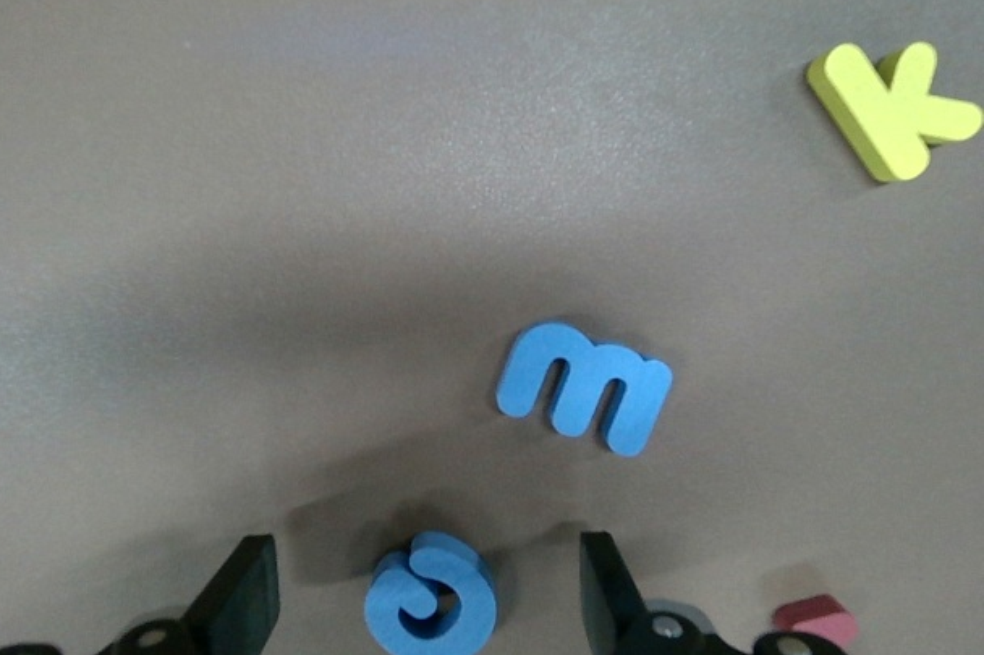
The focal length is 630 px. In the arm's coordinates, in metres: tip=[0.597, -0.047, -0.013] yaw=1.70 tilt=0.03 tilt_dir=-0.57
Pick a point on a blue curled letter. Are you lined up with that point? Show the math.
Blue curled letter: at (429, 602)
Where the gripper would land: (428, 552)
Gap right in the image ≈ 0.001 m
Gap up in the image ≈ -0.005 m
Image right, in the arm's axes = (cos(yaw), sin(yaw)) = (cos(1.70), sin(1.70)) = (-0.129, 0.992)
Image up, in the arm's axes = (-sin(yaw), cos(yaw)) = (-0.992, -0.129)
Move = gap right · image right + gap up · image up = 0.001 · (-0.129, 0.992) + (-0.005) · (-0.992, -0.129) = (0.005, 0.002) m
New position = tip + move = (0.597, -0.047) + (0.005, 0.002) = (0.602, -0.045) m
Distance to move = √(0.005² + 0.002²) = 0.005 m
Lined up (within 0.02 m)? 0.005 < 0.02, so yes
